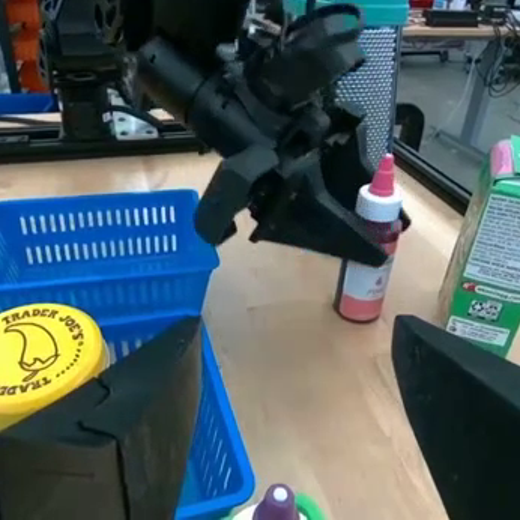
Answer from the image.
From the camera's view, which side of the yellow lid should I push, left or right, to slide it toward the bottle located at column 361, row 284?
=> left
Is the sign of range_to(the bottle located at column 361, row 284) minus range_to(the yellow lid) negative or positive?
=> positive
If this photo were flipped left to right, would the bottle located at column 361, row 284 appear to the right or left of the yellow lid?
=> left
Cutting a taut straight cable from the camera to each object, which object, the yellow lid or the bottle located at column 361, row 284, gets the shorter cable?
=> the yellow lid
